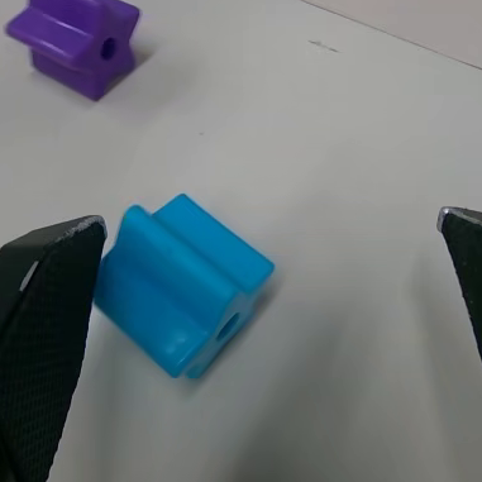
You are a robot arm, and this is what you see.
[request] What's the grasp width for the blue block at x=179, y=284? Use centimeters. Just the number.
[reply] 3.3
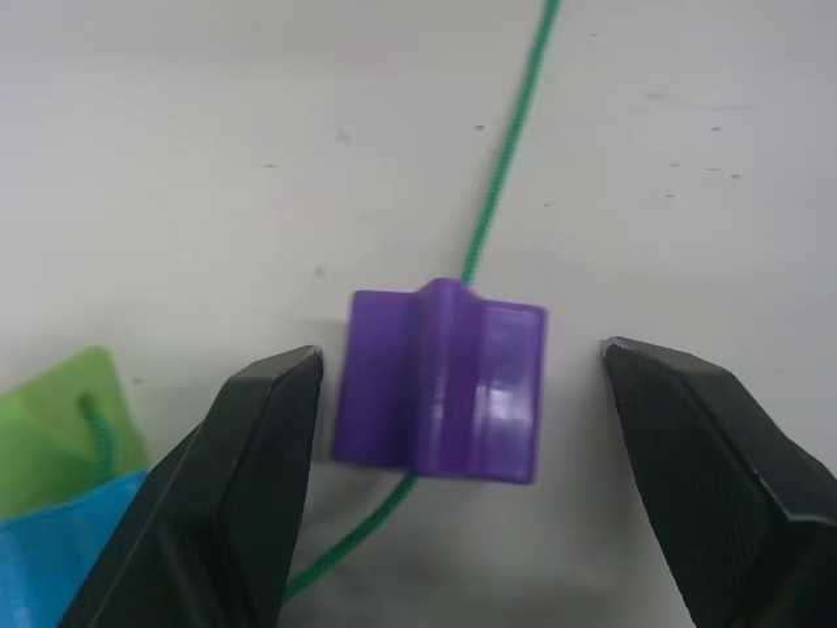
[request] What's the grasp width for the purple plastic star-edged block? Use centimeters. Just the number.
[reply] 3.3
